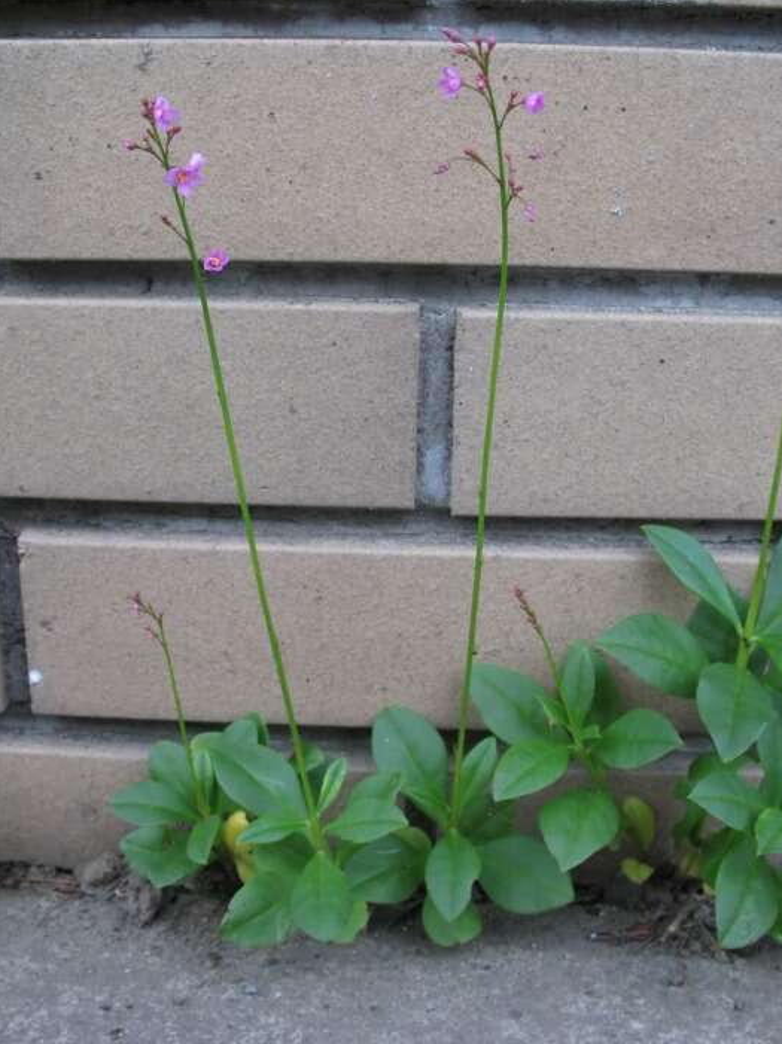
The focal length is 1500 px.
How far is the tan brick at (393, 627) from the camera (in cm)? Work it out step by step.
Endpoints: (19, 586), (688, 604)
Physical size: about 20.2 cm
Size in pixels = sqrt((688 - 19)^2 + (604 - 586)^2) = 669 px
Distance from the camera = focal length * physical size / size in pixels = 1500 * 20.2 / 669 = 45.3 cm
